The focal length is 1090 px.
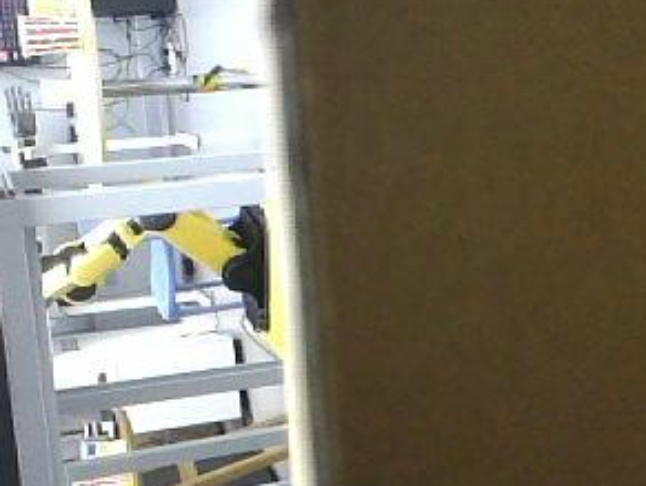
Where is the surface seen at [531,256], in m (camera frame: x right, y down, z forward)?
(0.029, 0.002, 0.155)

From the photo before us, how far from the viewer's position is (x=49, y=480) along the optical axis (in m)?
1.36

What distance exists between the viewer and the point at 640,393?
0.530 feet

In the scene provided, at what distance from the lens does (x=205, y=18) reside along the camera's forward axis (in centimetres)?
497.9

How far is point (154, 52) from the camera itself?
516.0 cm

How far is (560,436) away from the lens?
0.16m

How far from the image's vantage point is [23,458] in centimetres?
134.5

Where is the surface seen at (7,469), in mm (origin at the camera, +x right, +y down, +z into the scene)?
(-388, 279, 1341)

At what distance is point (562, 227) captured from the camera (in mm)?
155

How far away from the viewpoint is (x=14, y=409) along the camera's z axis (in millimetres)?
1331

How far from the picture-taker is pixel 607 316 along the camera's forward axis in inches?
6.24

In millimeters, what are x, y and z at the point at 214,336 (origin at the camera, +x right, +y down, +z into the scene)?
(-422, 363, 4237)
